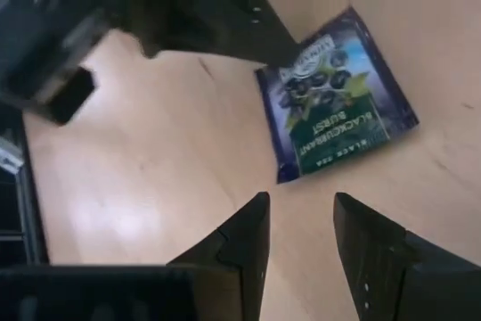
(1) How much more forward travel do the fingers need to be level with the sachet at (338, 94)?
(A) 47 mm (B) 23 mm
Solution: (A) 47 mm
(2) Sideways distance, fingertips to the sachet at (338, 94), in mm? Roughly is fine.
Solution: right 19 mm
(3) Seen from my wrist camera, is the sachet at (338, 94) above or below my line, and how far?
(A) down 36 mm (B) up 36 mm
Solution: (B) up 36 mm
